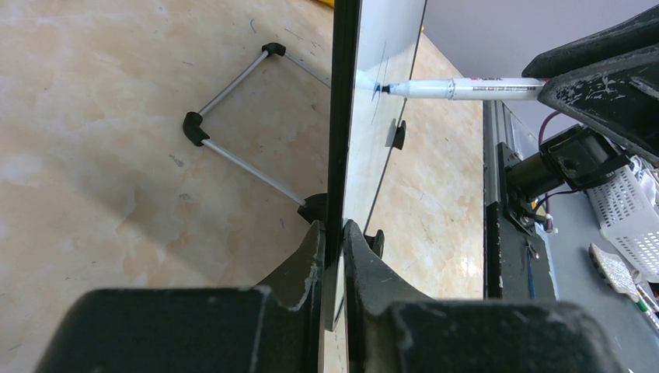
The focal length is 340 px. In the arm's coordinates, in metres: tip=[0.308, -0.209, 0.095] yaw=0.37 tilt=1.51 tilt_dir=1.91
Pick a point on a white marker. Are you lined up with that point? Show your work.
White marker: pixel (461, 88)
Spot straight below the gripper: (335, 230)
Error right in the image ≈ 0.028 m
Error up in the image ≈ 0.052 m
Image right, in the arm's axes = (cos(yaw), sin(yaw)) = (cos(0.37), sin(0.37)) = (0.932, 0.362)
Image up, in the arm's axes = (-sin(yaw), cos(yaw)) = (-0.362, 0.932)
Move = error right · image right + error up · image up = 0.028 · (0.932, 0.362) + 0.052 · (-0.362, 0.932) = (0.007, 0.059) m
Target = tip + move = (0.308, -0.209) + (0.007, 0.059) = (0.315, -0.150) m
Length of the move = √(0.007² + 0.059²) = 0.059 m
Lined up (within 0.02 m)? 0.059 ≥ 0.02, so no
